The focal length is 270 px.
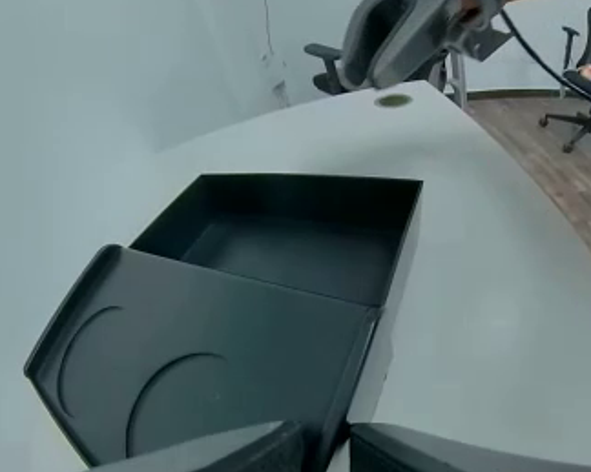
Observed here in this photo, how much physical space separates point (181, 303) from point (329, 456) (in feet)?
0.39

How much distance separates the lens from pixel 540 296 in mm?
161

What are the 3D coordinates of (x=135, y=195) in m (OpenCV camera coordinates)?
(-0.296, -0.082, 0.488)

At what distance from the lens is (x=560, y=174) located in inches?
55.70

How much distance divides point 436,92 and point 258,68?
1377 mm

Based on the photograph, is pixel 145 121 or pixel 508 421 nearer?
pixel 508 421

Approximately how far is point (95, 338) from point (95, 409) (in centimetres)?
5.3

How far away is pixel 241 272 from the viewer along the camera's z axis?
0.25 metres

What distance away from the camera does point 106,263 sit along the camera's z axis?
0.708 feet

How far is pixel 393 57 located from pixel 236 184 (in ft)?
0.59

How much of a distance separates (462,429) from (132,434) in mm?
188

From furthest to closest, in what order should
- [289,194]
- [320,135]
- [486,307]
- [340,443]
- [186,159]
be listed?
[186,159] > [320,135] > [289,194] > [486,307] > [340,443]

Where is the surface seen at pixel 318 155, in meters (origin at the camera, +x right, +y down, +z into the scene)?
(0.030, -0.112, 0.382)

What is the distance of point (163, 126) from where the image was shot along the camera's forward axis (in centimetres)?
66.7

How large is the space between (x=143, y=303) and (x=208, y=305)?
0.06 metres

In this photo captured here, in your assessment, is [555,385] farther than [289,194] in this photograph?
No

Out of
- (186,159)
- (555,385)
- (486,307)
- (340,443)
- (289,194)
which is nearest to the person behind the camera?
(340,443)

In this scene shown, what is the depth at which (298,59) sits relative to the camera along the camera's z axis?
172.9cm

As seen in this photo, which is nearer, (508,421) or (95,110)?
(508,421)

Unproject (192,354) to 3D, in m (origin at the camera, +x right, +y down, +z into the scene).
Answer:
(-0.055, 0.060, 0.131)

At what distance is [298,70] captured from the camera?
1.77 meters

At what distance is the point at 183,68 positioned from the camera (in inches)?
32.59

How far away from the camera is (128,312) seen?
0.548ft
